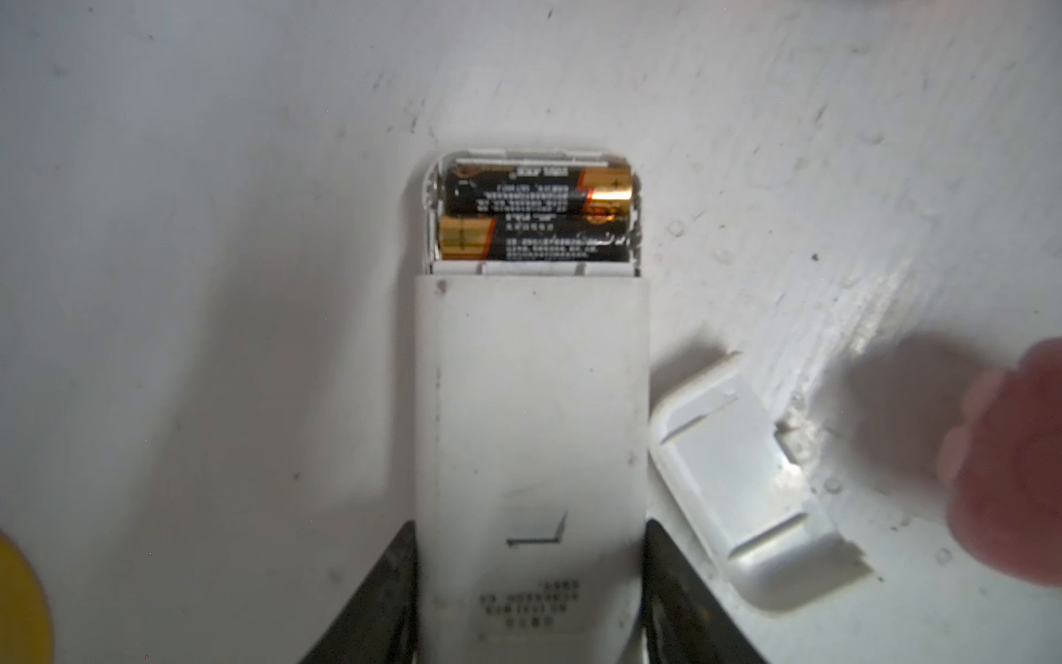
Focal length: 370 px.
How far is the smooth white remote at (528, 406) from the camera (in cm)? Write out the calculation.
Real size ≈ 5.2 cm
Edge pixels: (415, 406), (648, 406)
Size in pixels = 648 - 415 = 233 px
Depth = focal length · real size / size in pixels = 370 · 5.2 / 233 = 8.3 cm
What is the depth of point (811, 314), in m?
0.091
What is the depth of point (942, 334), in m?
0.087
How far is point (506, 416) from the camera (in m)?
0.082
